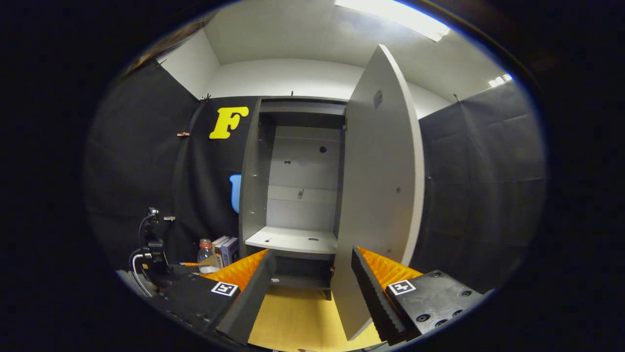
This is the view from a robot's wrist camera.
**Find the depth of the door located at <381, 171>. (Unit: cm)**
Looks like 25.5 centimetres.

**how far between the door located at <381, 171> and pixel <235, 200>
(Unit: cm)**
Around 93.8 centimetres.

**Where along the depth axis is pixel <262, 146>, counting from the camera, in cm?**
64.1 centimetres, roughly.

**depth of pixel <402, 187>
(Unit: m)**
Estimated at 0.186 metres.

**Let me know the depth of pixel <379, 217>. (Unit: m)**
Estimated at 0.238 metres.

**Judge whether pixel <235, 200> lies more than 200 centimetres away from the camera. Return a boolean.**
false

